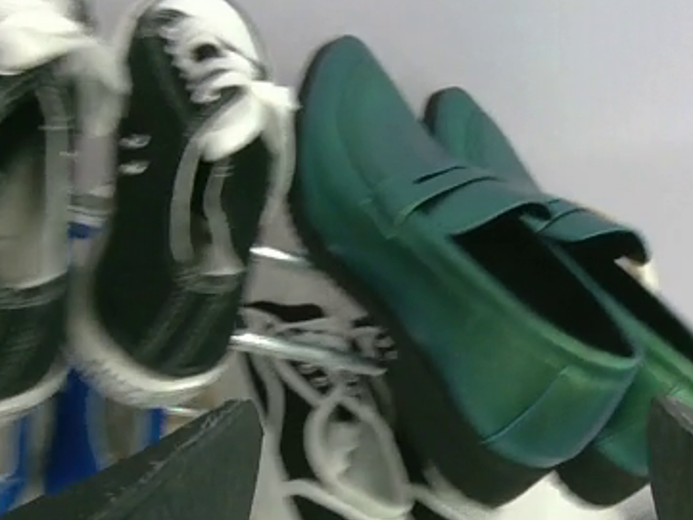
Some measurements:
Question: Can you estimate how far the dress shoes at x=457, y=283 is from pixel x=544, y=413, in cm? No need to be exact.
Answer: about 7 centimeters

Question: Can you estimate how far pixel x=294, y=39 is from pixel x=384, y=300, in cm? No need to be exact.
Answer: about 26 centimeters

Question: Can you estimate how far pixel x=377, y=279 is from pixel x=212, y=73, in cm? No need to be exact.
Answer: about 13 centimeters

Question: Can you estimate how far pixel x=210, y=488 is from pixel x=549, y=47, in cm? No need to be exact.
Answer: about 51 centimeters

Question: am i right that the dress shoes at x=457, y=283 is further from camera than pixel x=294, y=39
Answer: no

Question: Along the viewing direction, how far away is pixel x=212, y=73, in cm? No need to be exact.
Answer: about 33 centimeters

